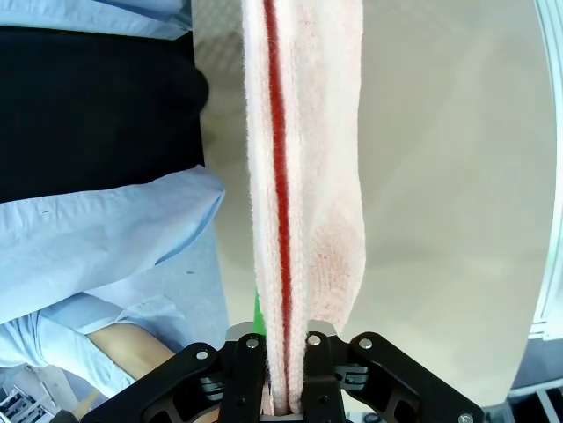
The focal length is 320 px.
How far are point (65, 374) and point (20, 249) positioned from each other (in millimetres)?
3420

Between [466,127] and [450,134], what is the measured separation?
0.029 metres

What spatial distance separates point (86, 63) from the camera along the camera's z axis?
0.300 m

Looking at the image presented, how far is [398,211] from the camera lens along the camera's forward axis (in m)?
0.466

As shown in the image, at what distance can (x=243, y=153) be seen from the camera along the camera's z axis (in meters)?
0.509

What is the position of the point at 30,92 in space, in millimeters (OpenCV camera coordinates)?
(-267, -132, 245)

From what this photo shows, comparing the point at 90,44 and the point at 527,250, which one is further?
the point at 527,250

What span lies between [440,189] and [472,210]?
0.064 metres

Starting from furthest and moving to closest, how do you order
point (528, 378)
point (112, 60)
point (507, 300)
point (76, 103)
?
point (528, 378) > point (507, 300) > point (112, 60) > point (76, 103)

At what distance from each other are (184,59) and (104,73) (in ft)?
0.543

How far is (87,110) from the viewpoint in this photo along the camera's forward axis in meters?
0.314

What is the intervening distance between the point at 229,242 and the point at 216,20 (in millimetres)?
388

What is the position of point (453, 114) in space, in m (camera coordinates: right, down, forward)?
(0.256, -0.152, 0.407)

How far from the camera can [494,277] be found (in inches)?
17.47

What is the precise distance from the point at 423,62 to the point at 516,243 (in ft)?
1.066

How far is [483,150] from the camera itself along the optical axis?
1.335 ft

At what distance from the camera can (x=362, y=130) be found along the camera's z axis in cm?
45.1

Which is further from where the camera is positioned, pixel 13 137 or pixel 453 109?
pixel 453 109

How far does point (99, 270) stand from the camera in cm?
32.2

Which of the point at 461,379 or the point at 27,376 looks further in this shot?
the point at 27,376

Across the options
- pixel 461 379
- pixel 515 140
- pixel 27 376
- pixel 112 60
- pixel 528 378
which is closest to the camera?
pixel 112 60

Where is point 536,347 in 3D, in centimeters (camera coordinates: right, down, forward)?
(145.4, 74.3, 127.7)

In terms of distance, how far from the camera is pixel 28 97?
9.64 inches
